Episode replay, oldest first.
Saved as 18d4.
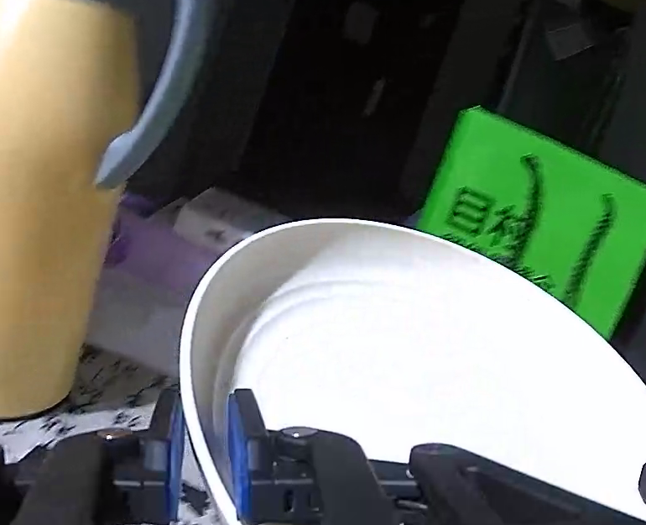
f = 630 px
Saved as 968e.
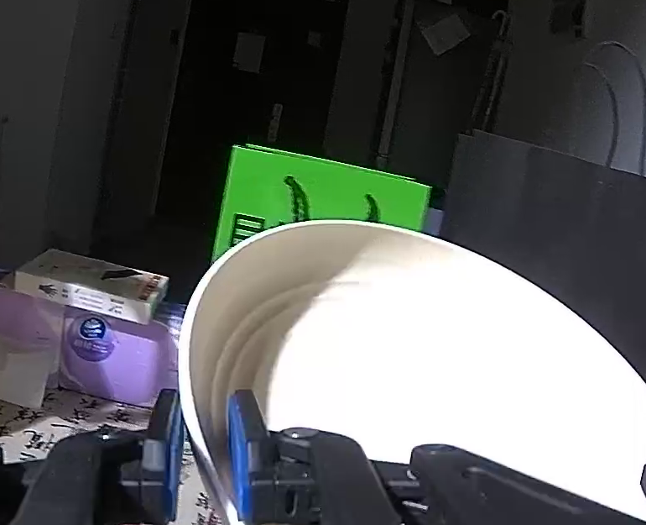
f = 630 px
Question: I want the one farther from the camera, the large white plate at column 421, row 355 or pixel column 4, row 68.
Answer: pixel column 4, row 68

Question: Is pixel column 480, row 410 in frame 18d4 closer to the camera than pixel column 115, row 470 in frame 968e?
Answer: no

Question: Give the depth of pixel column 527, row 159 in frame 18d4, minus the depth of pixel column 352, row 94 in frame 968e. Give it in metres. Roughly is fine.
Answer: -3.87 m

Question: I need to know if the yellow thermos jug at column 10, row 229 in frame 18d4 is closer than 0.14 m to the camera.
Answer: no

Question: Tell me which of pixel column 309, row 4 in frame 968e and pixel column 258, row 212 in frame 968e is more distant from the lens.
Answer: pixel column 309, row 4 in frame 968e

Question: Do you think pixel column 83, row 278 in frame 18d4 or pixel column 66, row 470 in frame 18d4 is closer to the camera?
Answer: pixel column 66, row 470 in frame 18d4

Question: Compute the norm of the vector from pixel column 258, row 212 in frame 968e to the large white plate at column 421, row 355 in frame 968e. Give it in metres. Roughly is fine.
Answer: 0.32 m

